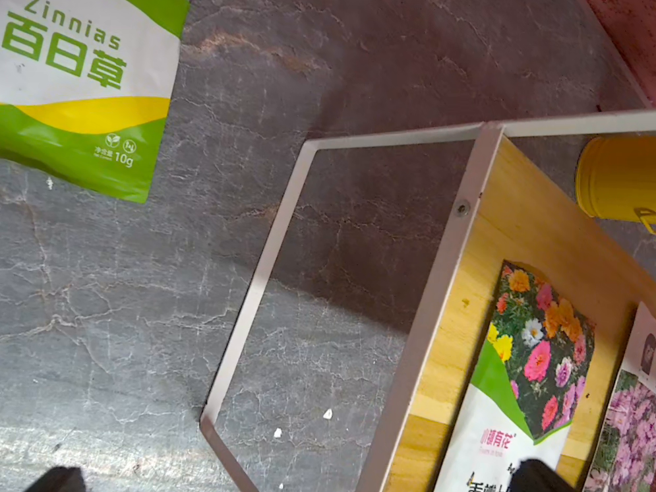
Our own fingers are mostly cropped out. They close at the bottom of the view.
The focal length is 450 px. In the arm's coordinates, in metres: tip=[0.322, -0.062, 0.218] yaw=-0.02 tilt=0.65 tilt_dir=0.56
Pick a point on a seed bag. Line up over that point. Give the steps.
Seed bag: pixel (43, 72)
Where the gripper would land: (112, 284)
Offset right in the image ~ -0.029 m
Offset up in the image ~ 0.111 m
Image right, in the arm's axes = (cos(yaw), sin(yaw)) = (cos(-0.02), sin(-0.02)) = (1.000, -0.020)
Image up, in the arm's axes = (-sin(yaw), cos(yaw)) = (0.020, 1.000)
Move = offset right * image right + offset up * image up = -0.029 * (1.000, -0.020) + 0.111 * (0.020, 1.000) = (-0.027, 0.112) m
New position = tip + move = (0.322, -0.062) + (-0.027, 0.112) = (0.295, 0.050) m
Length of the move = sqrt((-0.027)**2 + 0.112**2) = 0.115 m
Lined up before moving (within 0.02 m)? 0.115 >= 0.02, so no
